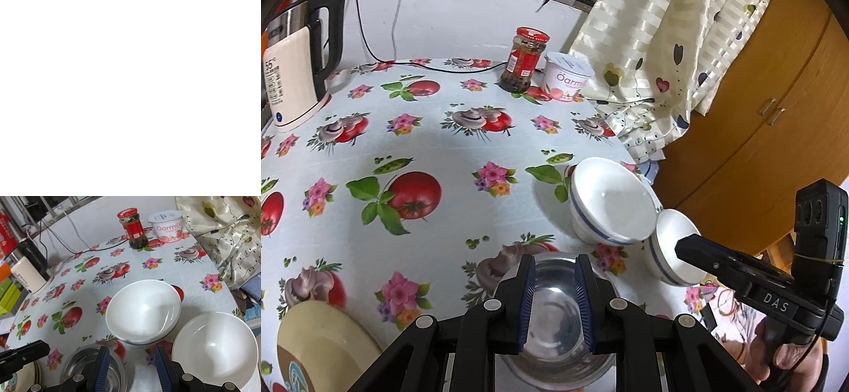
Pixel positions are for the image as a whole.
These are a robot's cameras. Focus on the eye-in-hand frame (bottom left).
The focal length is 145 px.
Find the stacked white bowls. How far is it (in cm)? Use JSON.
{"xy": [143, 312], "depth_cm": 24.0}
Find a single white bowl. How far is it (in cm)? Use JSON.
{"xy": [213, 347], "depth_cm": 17.9}
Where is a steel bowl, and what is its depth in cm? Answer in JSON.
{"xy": [114, 387], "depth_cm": 20.6}
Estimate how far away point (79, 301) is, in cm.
38.8
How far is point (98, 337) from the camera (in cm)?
29.2
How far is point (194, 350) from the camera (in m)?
0.180
